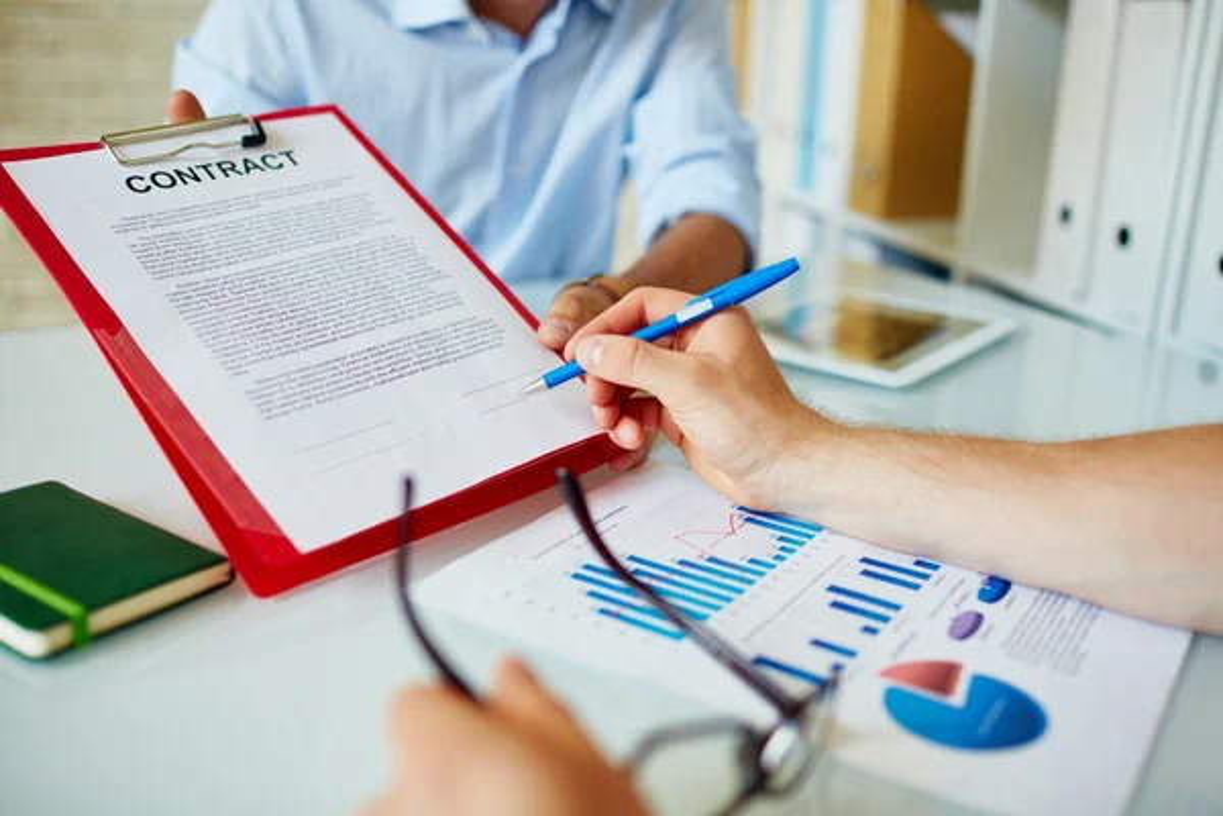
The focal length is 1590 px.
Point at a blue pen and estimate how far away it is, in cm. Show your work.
Pixel: (685, 315)
Opposite edges: (522, 392), (798, 262)
Apparent size = sqrt((798 - 522)**2 + (392 - 262)**2) = 305 px
Actual size ~ 15.4 cm
Distance = focal length * actual size / apparent size = 1590 * 15.4 / 305 = 80.3 cm
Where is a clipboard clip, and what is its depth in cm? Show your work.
Pixel: (184, 131)
Opposite edges: (104, 145), (261, 127)
Apparent size = sqrt((261 - 104)**2 + (145 - 127)**2) = 158 px
Actual size ~ 8.5 cm
Distance = focal length * actual size / apparent size = 1590 * 8.5 / 158 = 85.5 cm
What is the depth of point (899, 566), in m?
0.735
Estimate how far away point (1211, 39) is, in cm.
124.7
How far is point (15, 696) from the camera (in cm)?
65.4
